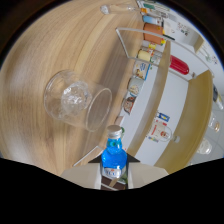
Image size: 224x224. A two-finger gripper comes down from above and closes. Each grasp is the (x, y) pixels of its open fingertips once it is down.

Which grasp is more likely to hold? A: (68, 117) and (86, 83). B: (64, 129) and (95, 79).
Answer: B

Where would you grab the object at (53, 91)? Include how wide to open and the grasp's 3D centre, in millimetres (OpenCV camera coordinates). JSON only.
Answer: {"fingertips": [[70, 129], [93, 73]], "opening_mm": 87, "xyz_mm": [-43, -15, 114]}

